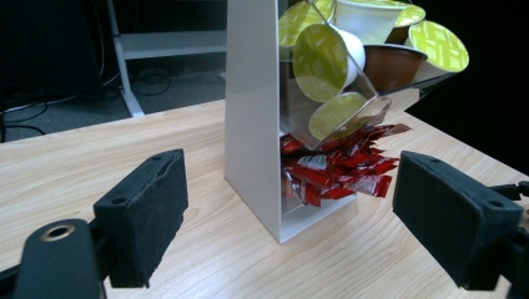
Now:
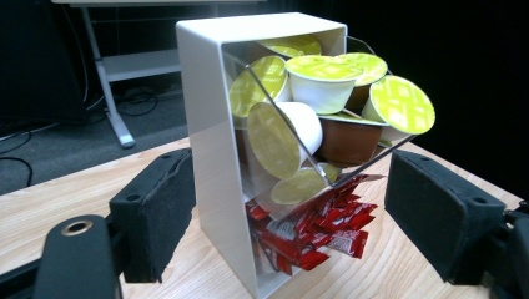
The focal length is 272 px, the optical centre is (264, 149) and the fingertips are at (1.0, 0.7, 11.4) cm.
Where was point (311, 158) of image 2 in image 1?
[359, 70]
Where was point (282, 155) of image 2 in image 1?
[327, 75]
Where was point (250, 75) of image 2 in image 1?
[303, 0]
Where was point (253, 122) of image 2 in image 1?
[301, 48]
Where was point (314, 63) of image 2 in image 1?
out of view
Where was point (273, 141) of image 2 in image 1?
[320, 62]
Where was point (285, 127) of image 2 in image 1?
[335, 45]
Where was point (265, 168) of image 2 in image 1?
[306, 95]
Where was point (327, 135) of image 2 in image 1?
[369, 62]
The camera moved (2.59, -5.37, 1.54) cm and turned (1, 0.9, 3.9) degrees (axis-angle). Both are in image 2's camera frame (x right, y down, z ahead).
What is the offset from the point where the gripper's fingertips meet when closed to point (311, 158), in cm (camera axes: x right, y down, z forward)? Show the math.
Same point in image 1: (359, 70)
Lens distortion: small
Corrected for the turn = (359, 70) rotated by (-1, -0.9, -3.9) degrees = (348, 69)
Disparity in y = 69 - 158 = -89 px
Pixels from centre = 69 - 149 = -80 px
Depth = (focal length * move down - pixels from centre * move ahead) / disparity = (272 * (-5.37) - (-80) * 1.54) / (-89) = (-1460.64 - (-123.2)) / (-89) = -1337.44 / (-89) = 15.0 cm
Right of the camera = (x - centre x) * depth / focal length = (311 - 264) * 15.0 / 272 = 2.6 cm
Down from the camera = (y - centre y) * depth / focal length = (158 - 149) * 15.0 / 272 = 0.5 cm
From the fingertips = (right, down, depth) - fingertips = (2.6, 0.5, 15.0) - (1.0, 0.7, 11.4) = (1.6, -0.2, 3.6) cm
Between the fingers? no
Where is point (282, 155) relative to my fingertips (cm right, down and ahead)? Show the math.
Same point in image 1: (327, 75)
Lens distortion: small
Corrected for the turn = (327, 75) rotated by (-1, -0.9, -3.9) degrees = (317, 76)
Disparity in y = 76 - 155 = -79 px
Pixels from centre = 76 - 149 = -73 px
Depth = (focal length * move down - pixels from centre * move ahead) / disparity = (272 * (-5.37) - (-73) * 1.54) / (-79) = (-1460.64 - (-112.42)) / (-79) = -1348.22 / (-79) = 17.1 cm
Right of the camera = (x - centre x) * depth / focal length = (282 - 264) * 17.1 / 272 = 1.1 cm
Down from the camera = (y - centre y) * depth / focal length = (155 - 149) * 17.1 / 272 = 0.4 cm
From the fingertips = (right, down, depth) - fingertips = (1.1, 0.4, 17.1) - (1.0, 0.7, 11.4) = (0.1, -0.3, 5.7) cm
Between the fingers? no
